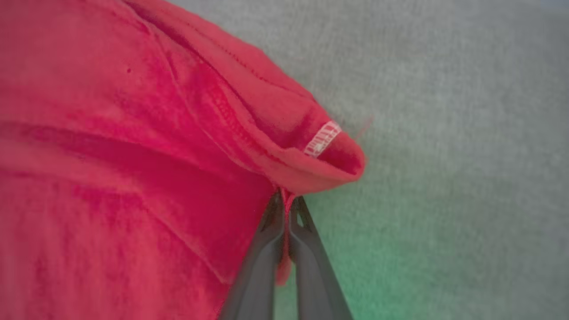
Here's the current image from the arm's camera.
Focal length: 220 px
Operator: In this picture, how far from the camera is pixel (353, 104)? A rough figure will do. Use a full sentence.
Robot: Along the camera's viewing axis, pixel (353, 104) is 13 cm out.
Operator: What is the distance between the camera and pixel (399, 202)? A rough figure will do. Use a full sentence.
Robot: Pixel (399, 202) lies at roughly 13 cm from the camera.
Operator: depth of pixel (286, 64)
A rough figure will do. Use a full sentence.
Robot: As far as I can tell, pixel (286, 64) is 13 cm from the camera.
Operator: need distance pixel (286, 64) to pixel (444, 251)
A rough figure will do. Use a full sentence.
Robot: Pixel (286, 64) and pixel (444, 251) are 15 cm apart.
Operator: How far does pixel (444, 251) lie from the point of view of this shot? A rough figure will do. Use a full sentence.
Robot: As far as I can tell, pixel (444, 251) is 13 cm from the camera.
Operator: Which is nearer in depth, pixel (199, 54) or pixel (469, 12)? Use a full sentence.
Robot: Out of pixel (199, 54) and pixel (469, 12), closest to the camera is pixel (199, 54).
